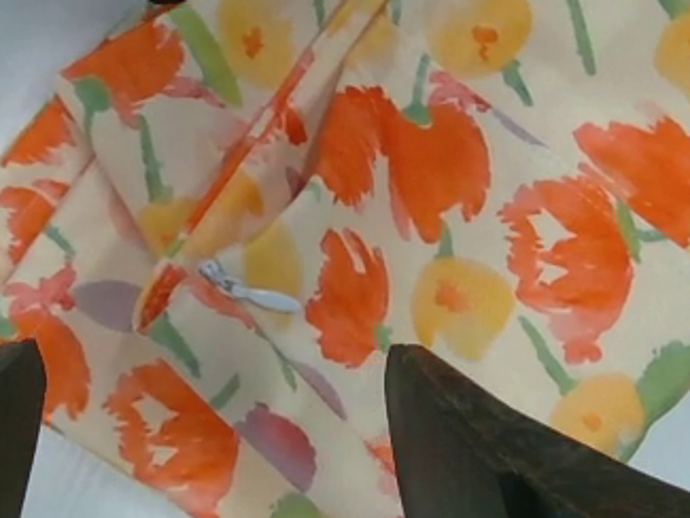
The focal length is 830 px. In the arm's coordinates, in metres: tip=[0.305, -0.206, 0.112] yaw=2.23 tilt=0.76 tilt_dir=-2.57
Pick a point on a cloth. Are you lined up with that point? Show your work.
Cloth: pixel (514, 92)
Spot straight below the gripper: (203, 309)
Error right in the picture ≈ 0.083 m
Error up in the picture ≈ 0.052 m
Picture right, in the arm's axes = (cos(yaw), sin(yaw)) = (cos(2.23), sin(2.23)) = (-0.612, 0.790)
Picture up, in the arm's axes = (-sin(yaw), cos(yaw)) = (-0.790, -0.612)
Move = error right × picture right + error up × picture up = 0.083 × (-0.612, 0.790) + 0.052 × (-0.790, -0.612) = (-0.092, 0.034) m
New position = tip + move = (0.305, -0.206) + (-0.092, 0.034) = (0.213, -0.172) m
Length of the move = √((-0.092)² + 0.034²) = 0.098 m
Lined up (within 0.02 m)? 0.098 ≥ 0.02, so no
